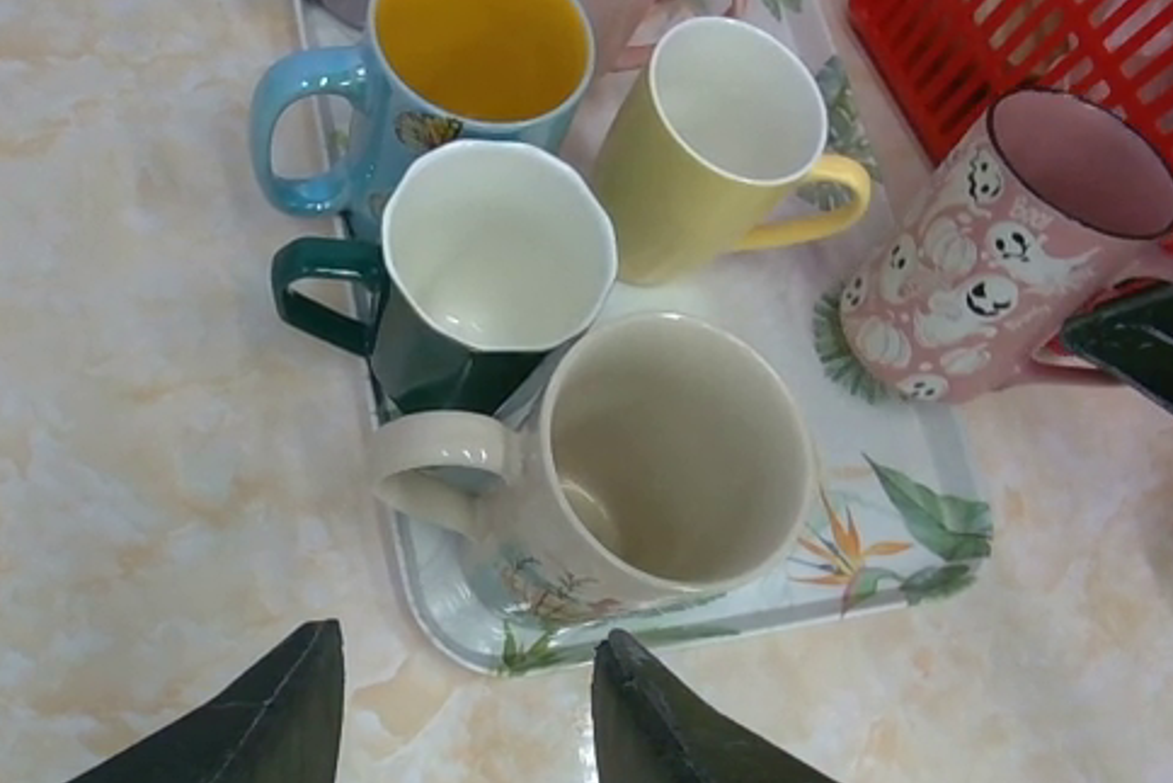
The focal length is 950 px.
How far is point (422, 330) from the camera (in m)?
0.32
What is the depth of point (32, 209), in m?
0.41
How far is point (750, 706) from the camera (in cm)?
43.3
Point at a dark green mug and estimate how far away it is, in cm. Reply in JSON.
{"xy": [488, 270], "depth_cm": 35.4}
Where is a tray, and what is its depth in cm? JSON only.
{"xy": [897, 532], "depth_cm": 47.6}
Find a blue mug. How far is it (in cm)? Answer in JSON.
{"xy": [478, 44], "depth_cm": 38.3}
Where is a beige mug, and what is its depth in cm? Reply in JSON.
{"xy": [655, 471], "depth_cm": 37.3}
